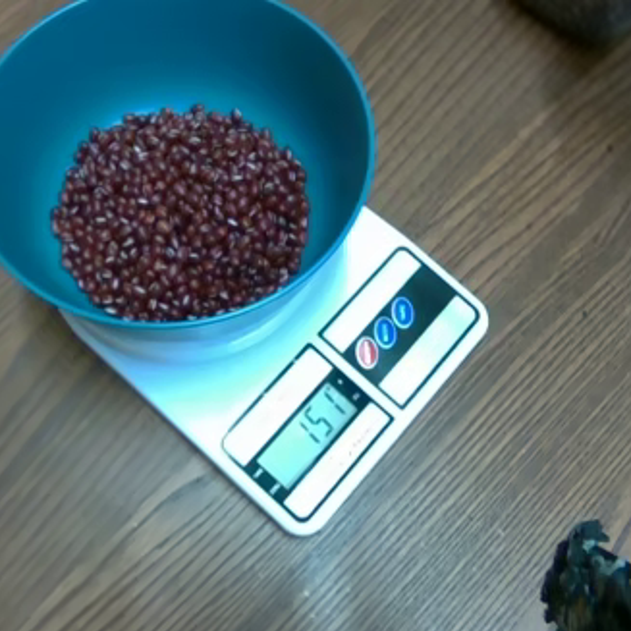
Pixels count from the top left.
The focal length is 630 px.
### Which way is the display at pixel 311,431, left or right of the gripper jaws?
right

### gripper has to go right for the bowl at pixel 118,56? (yes/no)
no

### Do you know how far the fingertips are from the scale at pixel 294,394 (centimeters)? Just the number.
20.9

### How far to go forward till I'm level with the bowl (centimeters)? Just the number.
25.8

